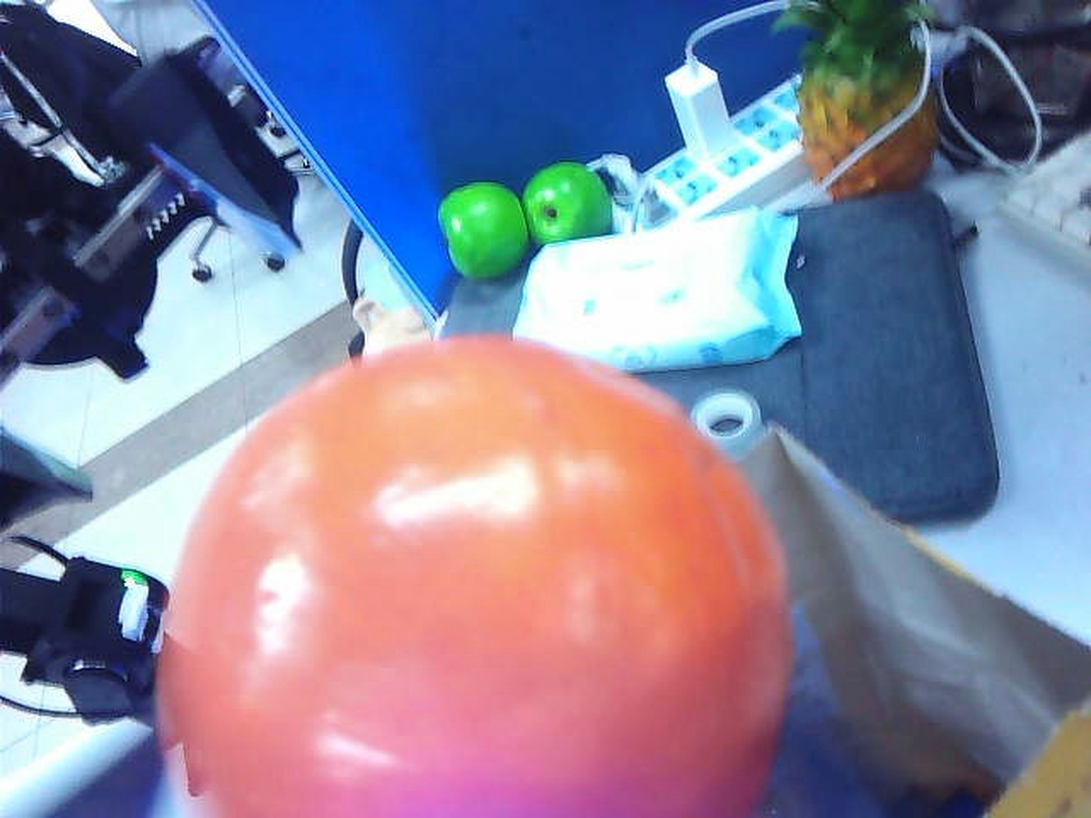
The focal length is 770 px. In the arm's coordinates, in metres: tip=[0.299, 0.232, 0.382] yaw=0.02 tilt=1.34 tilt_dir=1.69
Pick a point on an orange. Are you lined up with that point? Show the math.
Orange: at (479, 581)
Where the gripper would land, going straight down: (482, 708)
Offset right in the image ~ 0.016 m
Offset up in the image ~ -0.004 m
Image right, in the arm's axes = (cos(yaw), sin(yaw)) = (cos(0.02), sin(0.02)) = (1.000, 0.020)
Image up, in the arm's axes = (-sin(yaw), cos(yaw)) = (-0.020, 1.000)
Move = offset right * image right + offset up * image up = 0.016 * (1.000, 0.020) + (-0.004) * (-0.020, 1.000) = (0.016, -0.004) m
Target = tip + move = (0.299, 0.232) + (0.016, -0.004) = (0.315, 0.228) m
Length of the move = sqrt(0.016**2 + (-0.004)**2) = 0.016 m
Lined up (within 0.02 m)? 0.016 < 0.02, so yes
